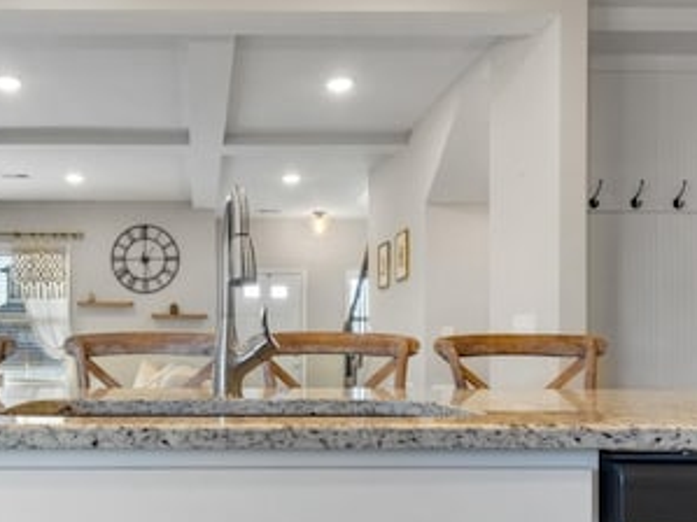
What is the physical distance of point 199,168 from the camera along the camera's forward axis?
19.1 ft

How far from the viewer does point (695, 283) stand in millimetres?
4357

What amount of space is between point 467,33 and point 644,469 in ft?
9.54

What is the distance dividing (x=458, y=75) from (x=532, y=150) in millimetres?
1125

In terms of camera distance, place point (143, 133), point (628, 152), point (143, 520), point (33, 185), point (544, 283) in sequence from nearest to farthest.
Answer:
point (143, 520), point (544, 283), point (628, 152), point (143, 133), point (33, 185)

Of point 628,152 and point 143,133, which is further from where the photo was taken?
point 143,133

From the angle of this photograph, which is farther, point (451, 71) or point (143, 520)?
point (451, 71)

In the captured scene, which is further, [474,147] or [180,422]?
[474,147]

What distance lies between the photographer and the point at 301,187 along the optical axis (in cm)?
694

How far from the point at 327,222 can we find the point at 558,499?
295 inches

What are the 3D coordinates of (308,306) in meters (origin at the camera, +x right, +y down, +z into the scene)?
(-0.48, 0.52, 8.26)

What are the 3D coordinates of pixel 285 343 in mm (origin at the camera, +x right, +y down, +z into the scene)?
(-178, 229, 1998)

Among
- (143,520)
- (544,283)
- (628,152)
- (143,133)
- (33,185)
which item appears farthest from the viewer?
(33,185)

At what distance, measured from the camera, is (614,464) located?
3.06ft

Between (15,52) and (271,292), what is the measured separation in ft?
15.5

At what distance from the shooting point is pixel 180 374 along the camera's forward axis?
5383mm

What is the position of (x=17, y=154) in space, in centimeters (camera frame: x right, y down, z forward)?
(-259, -84, 546)

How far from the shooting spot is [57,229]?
292 inches

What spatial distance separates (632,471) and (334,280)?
7467 millimetres

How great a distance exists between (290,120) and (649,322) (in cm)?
254

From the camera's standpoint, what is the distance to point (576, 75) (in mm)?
3401

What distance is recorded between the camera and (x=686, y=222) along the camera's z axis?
439 cm

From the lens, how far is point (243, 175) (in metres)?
6.31
